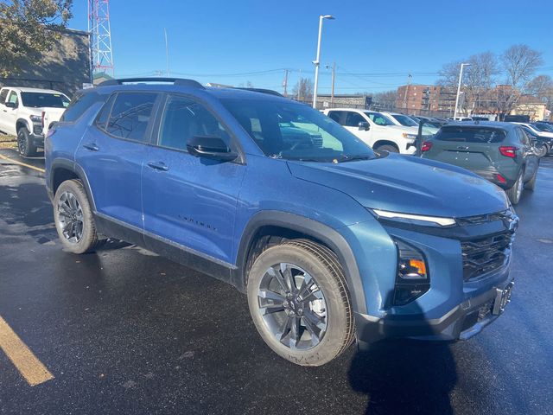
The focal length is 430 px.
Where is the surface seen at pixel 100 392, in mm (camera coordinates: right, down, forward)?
(-1041, 1092, 2531)

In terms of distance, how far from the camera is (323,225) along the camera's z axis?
258cm

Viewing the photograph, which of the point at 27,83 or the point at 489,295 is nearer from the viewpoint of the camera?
the point at 489,295

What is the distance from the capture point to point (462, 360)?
3051mm

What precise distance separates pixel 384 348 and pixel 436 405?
46 cm

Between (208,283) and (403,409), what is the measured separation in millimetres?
2224

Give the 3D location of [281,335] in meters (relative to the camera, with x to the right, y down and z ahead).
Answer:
(0.03, 0.89, 2.96)

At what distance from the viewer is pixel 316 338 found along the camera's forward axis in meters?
2.76

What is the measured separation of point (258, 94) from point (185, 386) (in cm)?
267

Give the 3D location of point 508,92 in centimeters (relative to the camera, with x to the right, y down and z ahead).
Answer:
(3638, -1809, 6706)

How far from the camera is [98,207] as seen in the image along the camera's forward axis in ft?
13.8

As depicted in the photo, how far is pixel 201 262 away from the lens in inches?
132

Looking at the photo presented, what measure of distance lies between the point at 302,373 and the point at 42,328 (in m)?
1.97

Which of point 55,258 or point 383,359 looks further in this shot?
point 55,258

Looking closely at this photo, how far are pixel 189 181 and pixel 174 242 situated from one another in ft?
1.83

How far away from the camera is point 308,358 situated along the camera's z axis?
279cm

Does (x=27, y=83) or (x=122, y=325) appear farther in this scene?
(x=27, y=83)

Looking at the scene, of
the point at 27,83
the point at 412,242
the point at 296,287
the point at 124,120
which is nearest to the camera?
the point at 412,242

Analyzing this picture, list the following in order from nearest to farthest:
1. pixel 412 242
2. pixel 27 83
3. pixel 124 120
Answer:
pixel 412 242 → pixel 124 120 → pixel 27 83

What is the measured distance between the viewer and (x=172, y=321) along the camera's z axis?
11.2 ft

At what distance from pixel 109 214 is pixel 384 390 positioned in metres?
2.89

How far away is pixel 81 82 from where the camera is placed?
22750mm

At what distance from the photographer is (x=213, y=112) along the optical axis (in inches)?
135
